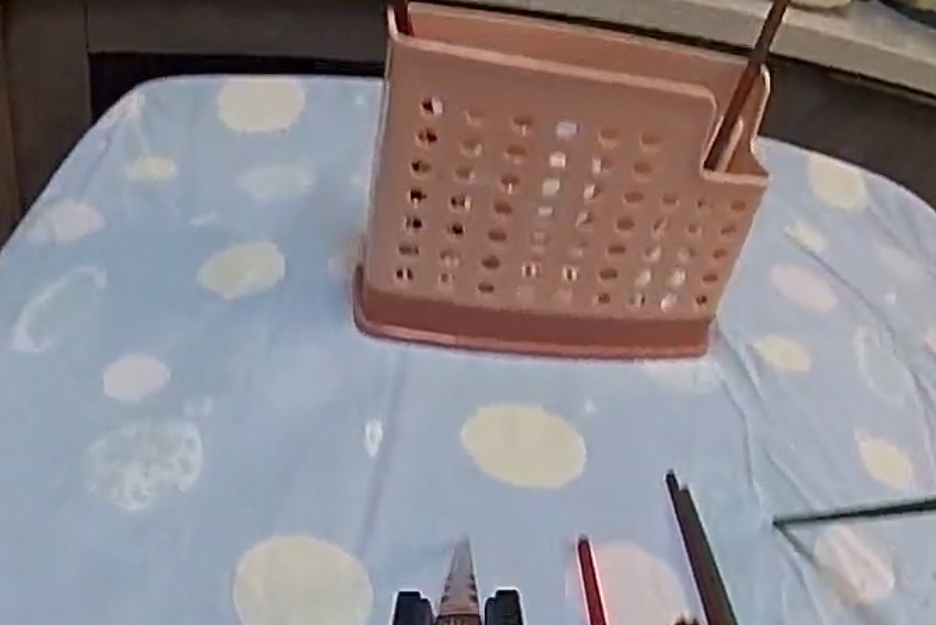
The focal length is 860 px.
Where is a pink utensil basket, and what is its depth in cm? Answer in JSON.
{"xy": [544, 200], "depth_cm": 36.5}
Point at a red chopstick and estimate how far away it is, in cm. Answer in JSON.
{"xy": [598, 622], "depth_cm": 30.1}
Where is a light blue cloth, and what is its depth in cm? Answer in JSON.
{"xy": [157, 497], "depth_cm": 31.2}
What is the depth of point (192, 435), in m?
0.339
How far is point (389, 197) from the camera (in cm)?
36.7
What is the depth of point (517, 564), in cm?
31.9
